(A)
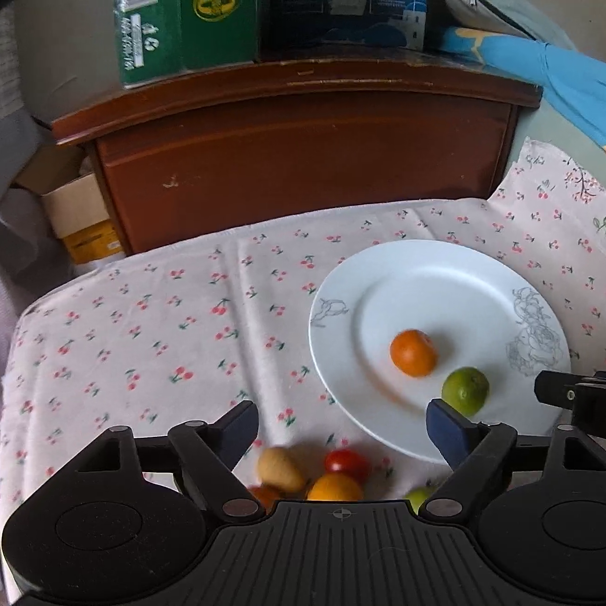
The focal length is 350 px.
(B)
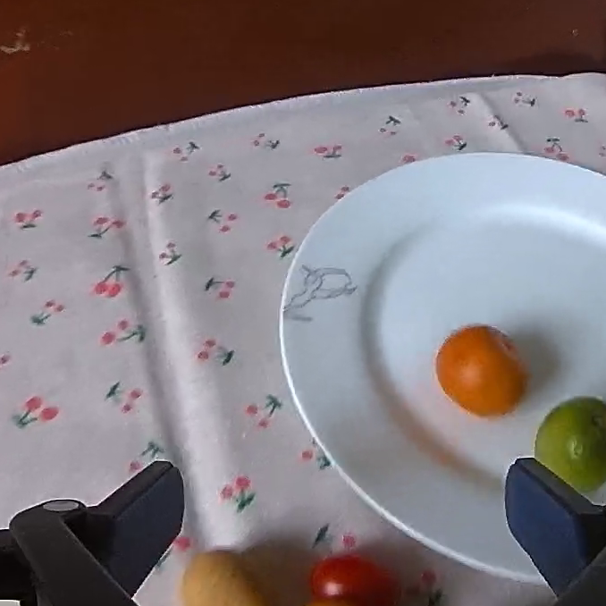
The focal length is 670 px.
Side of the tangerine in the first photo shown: right.
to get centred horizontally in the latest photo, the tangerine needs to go left.
